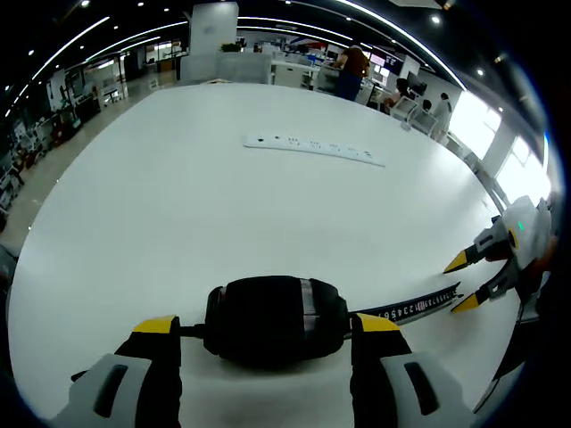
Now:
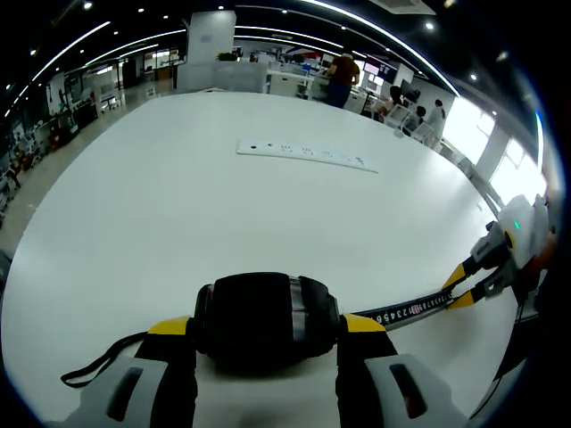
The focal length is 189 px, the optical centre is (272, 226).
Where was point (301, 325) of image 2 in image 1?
[311, 327]
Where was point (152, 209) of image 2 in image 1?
[158, 206]
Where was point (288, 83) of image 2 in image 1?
[293, 73]
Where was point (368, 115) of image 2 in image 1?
[375, 106]
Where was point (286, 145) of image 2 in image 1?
[294, 138]
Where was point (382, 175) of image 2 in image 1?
[389, 169]
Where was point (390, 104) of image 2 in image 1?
[396, 96]
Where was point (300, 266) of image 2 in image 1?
[308, 263]
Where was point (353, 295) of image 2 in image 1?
[360, 292]
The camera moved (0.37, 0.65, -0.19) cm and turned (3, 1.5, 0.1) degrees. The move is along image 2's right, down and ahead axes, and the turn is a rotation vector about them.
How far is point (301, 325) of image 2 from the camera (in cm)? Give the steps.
Same point in image 1: (311, 327)
Lens distortion: too large to triangulate
Depth by eye ≈ 7.0 cm
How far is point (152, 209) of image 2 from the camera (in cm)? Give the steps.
Same point in image 1: (158, 206)
Lens distortion: too large to triangulate
Depth by eye ≈ 20.2 cm
